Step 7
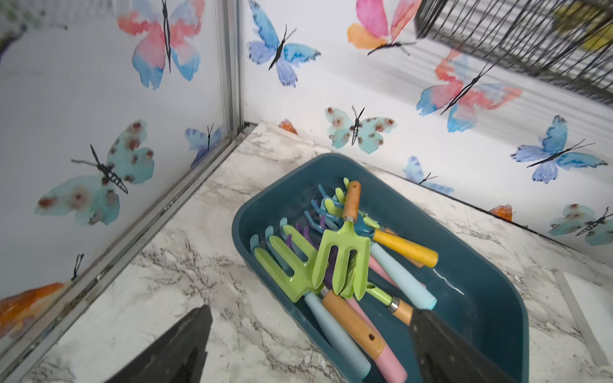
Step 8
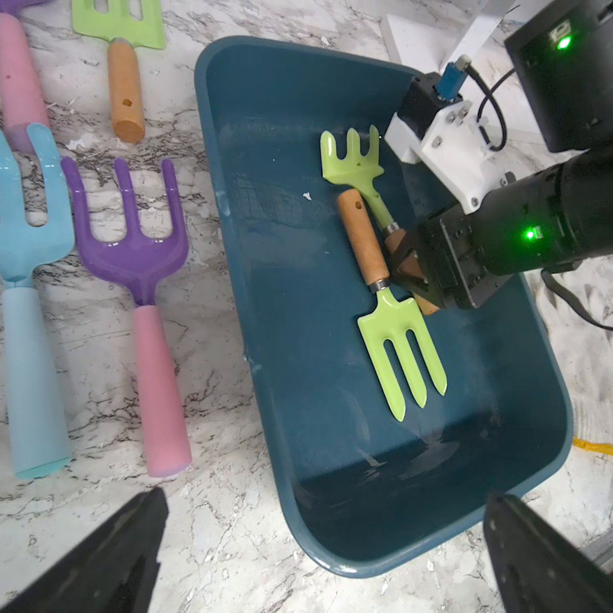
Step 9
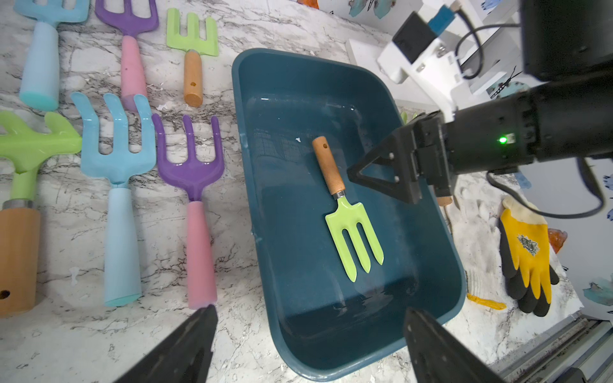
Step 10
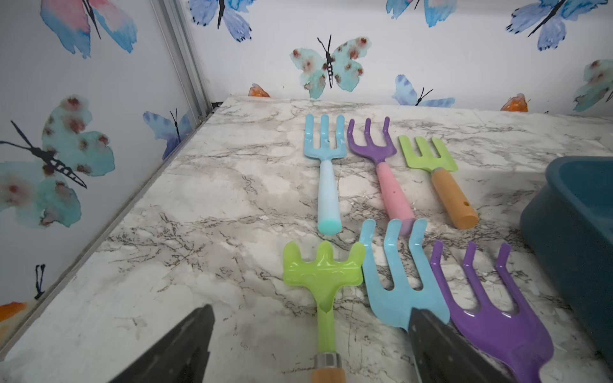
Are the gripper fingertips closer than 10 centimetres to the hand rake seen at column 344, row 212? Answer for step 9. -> no
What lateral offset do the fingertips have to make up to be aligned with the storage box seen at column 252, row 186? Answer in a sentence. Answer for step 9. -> For the fingers to line up with the storage box seen at column 252, row 186, the hand should shift 5.5 centimetres left.
